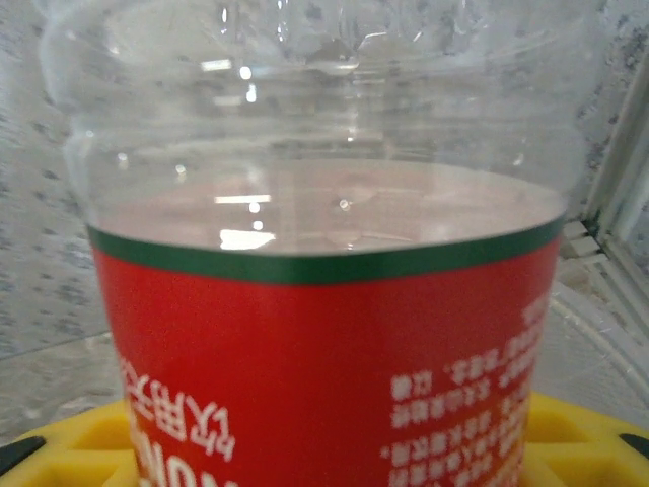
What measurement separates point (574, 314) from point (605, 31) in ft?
1.04

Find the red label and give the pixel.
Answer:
(325,336)

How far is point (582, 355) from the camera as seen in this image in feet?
0.58

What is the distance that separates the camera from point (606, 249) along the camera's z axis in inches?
20.27

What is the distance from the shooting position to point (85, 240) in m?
0.46

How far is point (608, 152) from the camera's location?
0.46 m

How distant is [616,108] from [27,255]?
2.241ft

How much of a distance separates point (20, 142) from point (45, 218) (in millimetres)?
99

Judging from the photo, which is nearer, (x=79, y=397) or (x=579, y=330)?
(x=579, y=330)

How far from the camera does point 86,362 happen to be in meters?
0.58

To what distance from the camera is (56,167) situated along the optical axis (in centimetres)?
38.4

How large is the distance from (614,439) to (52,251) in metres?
0.55

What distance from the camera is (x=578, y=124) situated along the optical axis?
1.400 feet

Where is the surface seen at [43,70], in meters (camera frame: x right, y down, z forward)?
(-0.228, -0.140, 0.316)

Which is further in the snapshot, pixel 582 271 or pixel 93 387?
pixel 93 387

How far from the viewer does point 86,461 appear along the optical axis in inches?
2.30

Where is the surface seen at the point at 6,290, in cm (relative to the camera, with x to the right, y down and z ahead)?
(-41.4, 6.1, 50.8)

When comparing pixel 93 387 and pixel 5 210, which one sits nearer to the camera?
pixel 5 210
